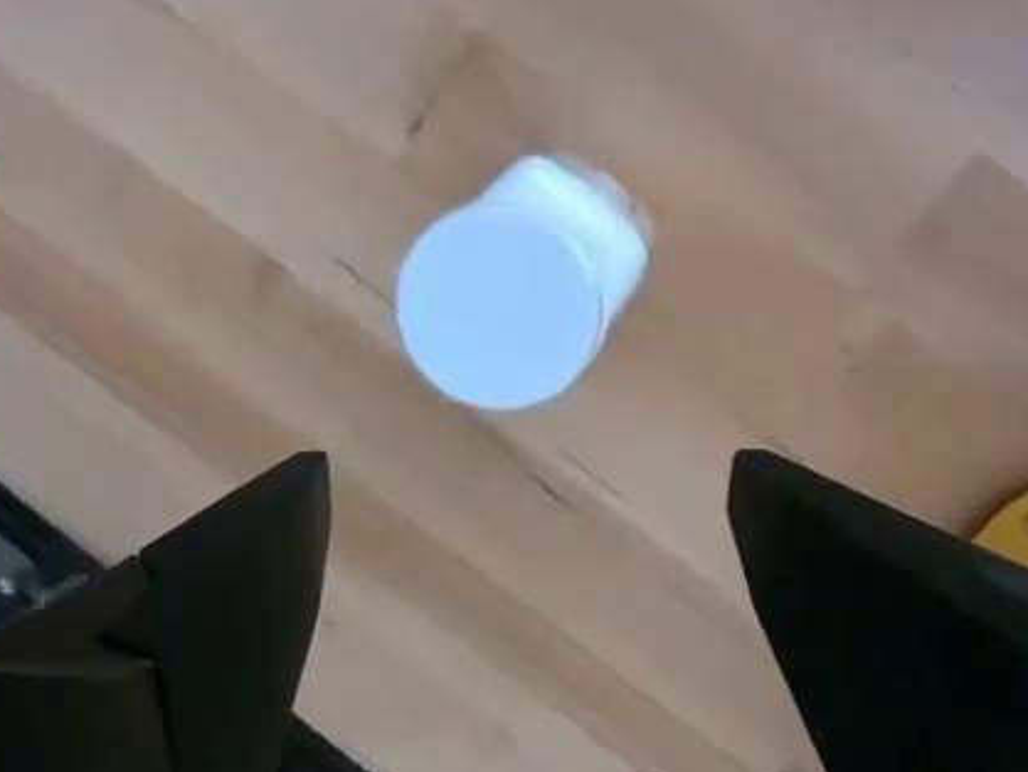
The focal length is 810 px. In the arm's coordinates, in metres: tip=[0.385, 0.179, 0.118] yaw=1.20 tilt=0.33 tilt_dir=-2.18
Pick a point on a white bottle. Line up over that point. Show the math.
White bottle: at (523, 265)
Going straight down, the gripper lands at: (653, 308)
Gap right in the picture ≈ -0.016 m
Gap up in the picture ≈ 0.024 m
Picture right, in the arm's axes = (cos(yaw), sin(yaw)) = (cos(1.20), sin(1.20)) = (0.362, 0.932)
Picture up, in the arm's axes = (-sin(yaw), cos(yaw)) = (-0.932, 0.362)
Move = gap right × picture right + gap up × picture up = -0.016 × (0.362, 0.932) + 0.024 × (-0.932, 0.362) = (-0.028, -0.006) m
Target = tip + move = (0.385, 0.179) + (-0.028, -0.006) = (0.357, 0.173) m
Distance to move = √((-0.028)² + (-0.006)²) = 0.029 m
Lined up before the move (within 0.02 m)? 0.029 ≥ 0.02, so no
